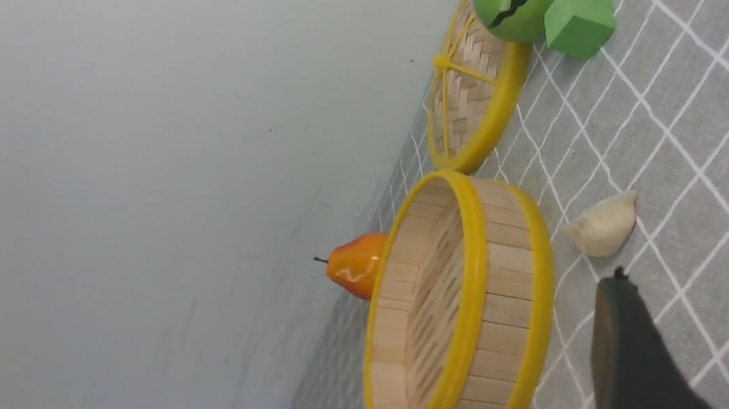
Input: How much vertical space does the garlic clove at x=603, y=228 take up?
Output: 0.023 metres
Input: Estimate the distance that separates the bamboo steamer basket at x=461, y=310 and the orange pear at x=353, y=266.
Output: 0.323 metres
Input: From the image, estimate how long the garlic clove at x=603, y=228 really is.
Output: 0.045 metres
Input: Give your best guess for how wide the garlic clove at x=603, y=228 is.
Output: 0.028 metres
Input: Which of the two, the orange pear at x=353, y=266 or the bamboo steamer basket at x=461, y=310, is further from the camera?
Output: the orange pear
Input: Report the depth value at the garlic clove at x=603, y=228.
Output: 0.365 metres
